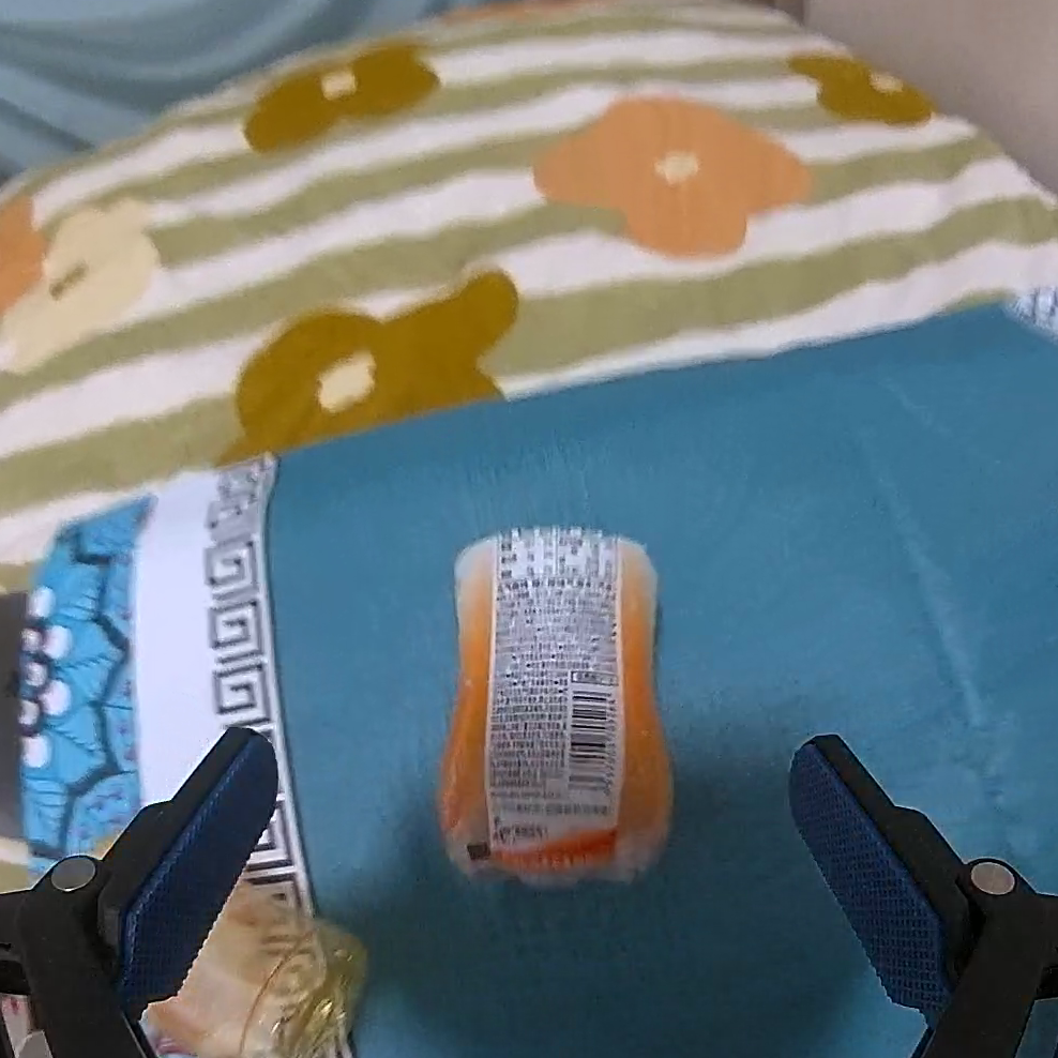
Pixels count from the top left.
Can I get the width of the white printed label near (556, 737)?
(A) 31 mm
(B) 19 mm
(A)
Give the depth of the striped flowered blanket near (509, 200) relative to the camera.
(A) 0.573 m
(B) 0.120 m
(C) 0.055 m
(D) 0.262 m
(A)
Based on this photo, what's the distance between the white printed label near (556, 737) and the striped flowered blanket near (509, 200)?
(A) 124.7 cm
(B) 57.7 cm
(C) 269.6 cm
(B)
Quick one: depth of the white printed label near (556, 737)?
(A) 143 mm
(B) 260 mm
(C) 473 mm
(A)
